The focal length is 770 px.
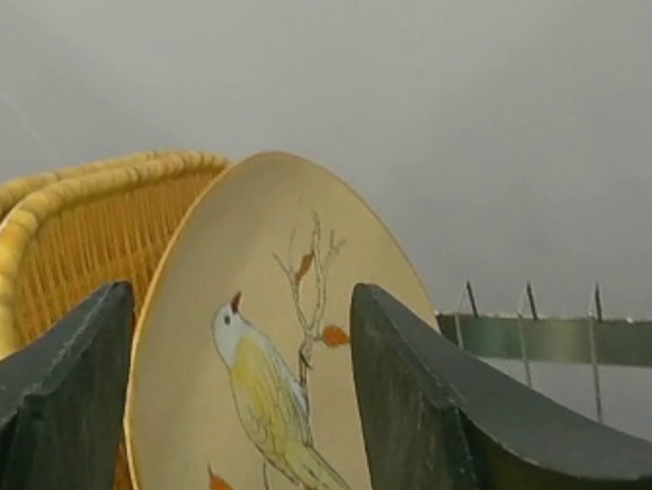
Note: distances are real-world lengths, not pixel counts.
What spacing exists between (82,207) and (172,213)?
0.188ft

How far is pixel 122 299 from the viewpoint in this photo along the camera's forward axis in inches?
5.35

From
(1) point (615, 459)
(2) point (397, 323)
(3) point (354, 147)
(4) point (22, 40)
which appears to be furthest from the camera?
(4) point (22, 40)

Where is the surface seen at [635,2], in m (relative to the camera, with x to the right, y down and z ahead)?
(0.167, -0.132, 0.424)

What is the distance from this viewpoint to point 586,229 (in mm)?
510

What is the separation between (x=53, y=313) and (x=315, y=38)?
30.5 cm

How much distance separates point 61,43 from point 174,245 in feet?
1.25

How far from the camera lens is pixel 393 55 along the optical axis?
485 mm

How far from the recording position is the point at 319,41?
0.49 metres

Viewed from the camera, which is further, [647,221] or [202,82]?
[202,82]

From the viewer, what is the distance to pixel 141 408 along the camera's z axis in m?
0.22

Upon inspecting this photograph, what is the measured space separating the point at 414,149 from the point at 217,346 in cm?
28.6

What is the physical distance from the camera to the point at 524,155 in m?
0.49

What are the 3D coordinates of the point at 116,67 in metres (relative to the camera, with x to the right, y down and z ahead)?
(-0.158, -0.134, 0.557)

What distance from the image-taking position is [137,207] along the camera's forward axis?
29.5 cm

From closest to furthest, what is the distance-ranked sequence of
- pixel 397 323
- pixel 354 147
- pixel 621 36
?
pixel 397 323, pixel 621 36, pixel 354 147

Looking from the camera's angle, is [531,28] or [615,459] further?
[531,28]

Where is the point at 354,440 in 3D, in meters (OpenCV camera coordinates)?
(0.011, 0.081, 0.327)

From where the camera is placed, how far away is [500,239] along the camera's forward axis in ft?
1.75

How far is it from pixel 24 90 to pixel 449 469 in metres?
0.60

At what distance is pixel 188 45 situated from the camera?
0.53m

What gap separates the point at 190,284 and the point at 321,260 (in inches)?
3.33

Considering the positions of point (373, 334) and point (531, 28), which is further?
point (531, 28)
